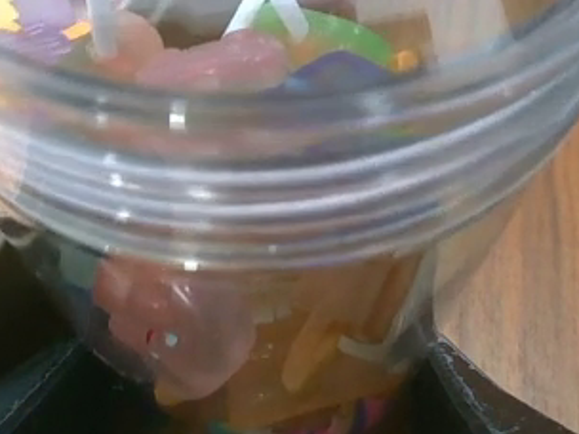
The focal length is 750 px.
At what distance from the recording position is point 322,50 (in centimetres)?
7.2

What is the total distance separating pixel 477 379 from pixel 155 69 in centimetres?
7.1

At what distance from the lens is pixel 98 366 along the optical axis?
0.411 feet

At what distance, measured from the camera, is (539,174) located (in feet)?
0.596

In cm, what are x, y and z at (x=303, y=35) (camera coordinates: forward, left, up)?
(7.3, -0.1, 1.8)

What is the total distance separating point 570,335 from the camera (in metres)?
0.162

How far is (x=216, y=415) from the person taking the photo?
88 mm

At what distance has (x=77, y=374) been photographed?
116 mm

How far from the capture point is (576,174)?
0.182 metres

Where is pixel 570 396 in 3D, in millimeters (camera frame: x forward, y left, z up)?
(156, -60, -38)

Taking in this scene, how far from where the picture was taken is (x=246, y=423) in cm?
8.4

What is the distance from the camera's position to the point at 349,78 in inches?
2.77

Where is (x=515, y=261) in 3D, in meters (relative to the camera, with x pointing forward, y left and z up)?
(0.170, -0.052, -0.010)

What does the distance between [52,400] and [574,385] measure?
109 mm
